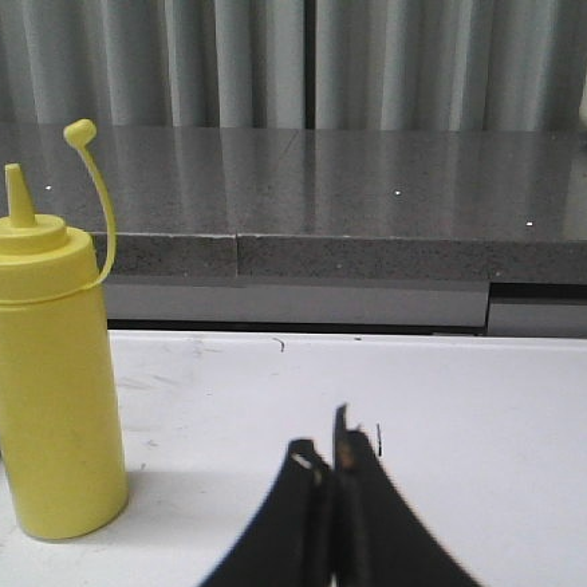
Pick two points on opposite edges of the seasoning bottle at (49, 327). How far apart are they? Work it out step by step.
Actual size ≈ 18.3 cm
Endpoints: (31, 200), (81, 537)
Size in pixels = √((81 - 31)² + (537 - 200)²) = 341 px
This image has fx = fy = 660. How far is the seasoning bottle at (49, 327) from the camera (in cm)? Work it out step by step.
Distance = focal length · actual size / size in pixels = 660 · 18.3 / 341 = 35.4 cm
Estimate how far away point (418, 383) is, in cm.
52.5
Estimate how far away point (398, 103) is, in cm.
110.3
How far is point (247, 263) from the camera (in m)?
0.58
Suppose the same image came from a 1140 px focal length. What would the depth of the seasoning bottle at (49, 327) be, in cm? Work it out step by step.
Distance = focal length · actual size / size in pixels = 1140 · 18.3 / 341 = 61.2 cm
